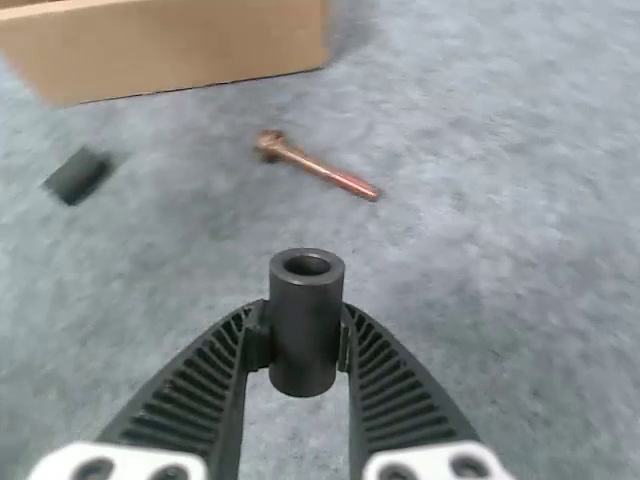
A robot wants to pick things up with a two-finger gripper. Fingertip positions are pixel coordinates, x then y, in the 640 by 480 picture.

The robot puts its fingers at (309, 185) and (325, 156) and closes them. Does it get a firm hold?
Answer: Yes

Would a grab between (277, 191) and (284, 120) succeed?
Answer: Yes

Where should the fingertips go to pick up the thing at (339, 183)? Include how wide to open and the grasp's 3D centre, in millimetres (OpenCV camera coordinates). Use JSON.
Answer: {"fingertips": [[306, 192], [329, 150]], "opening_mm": 31, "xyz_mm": [-7, -40, 264]}

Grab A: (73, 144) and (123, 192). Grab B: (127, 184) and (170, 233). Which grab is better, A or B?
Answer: A

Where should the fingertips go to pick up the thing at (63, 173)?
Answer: [[56, 237], [98, 131]]

